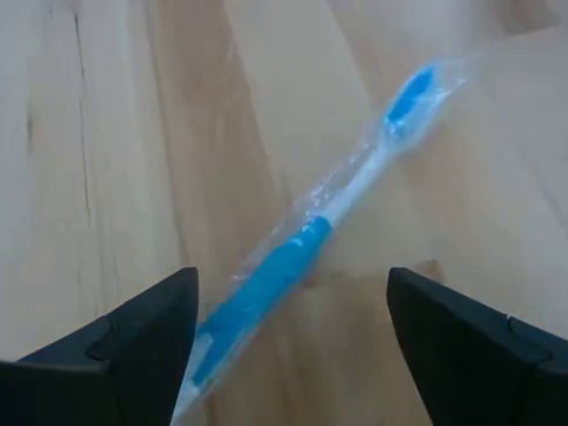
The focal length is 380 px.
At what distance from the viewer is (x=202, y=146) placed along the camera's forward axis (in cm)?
14.1

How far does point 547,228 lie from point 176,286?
0.118 meters

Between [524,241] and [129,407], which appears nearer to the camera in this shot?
[129,407]

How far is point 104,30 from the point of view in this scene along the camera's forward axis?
16.6 cm

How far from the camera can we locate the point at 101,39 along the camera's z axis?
164 millimetres

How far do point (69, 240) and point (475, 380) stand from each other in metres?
0.123

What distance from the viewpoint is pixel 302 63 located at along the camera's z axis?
0.514ft

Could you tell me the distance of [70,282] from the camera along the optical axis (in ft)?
0.396

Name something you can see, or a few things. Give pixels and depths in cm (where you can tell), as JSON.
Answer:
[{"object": "clear-wrapped blue toothbrush", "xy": [291, 256]}, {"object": "worktop", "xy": [25, 154], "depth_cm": 14.0}]

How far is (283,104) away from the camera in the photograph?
0.148 meters

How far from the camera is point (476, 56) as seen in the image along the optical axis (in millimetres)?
157

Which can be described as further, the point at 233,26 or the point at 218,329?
the point at 233,26

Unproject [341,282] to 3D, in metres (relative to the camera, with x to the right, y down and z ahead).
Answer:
(0.018, 0.022, 0.121)

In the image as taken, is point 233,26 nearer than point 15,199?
No

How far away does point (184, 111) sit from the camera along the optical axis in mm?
148

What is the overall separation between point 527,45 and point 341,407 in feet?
0.514

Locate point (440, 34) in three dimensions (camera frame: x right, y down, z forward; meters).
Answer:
(0.065, -0.074, 0.162)

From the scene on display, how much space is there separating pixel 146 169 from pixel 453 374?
4.49 inches
